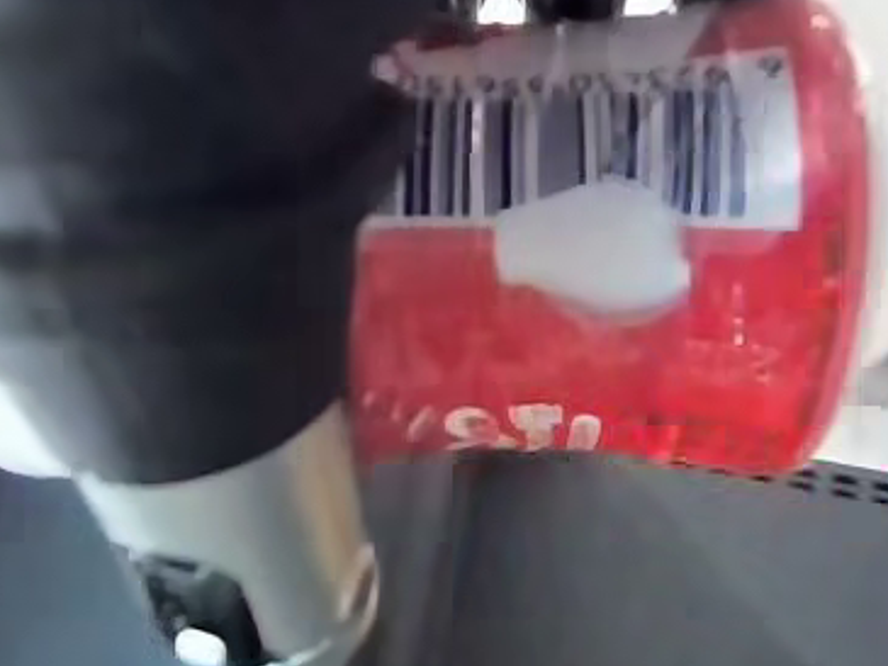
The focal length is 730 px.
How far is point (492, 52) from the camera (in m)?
0.09
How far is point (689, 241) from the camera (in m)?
0.08
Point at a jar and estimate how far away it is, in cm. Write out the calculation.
Location: (611, 285)
Endpoints: (608, 451), (622, 21)
Size in the image = sqrt((622 - 608)^2 + (451 - 21)^2) = 430 px
Real size ≈ 5.2 cm
Distance from the camera = focal length * real size / size in the image = 730 * 5.2 / 430 = 8.8 cm
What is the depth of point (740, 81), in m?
0.08
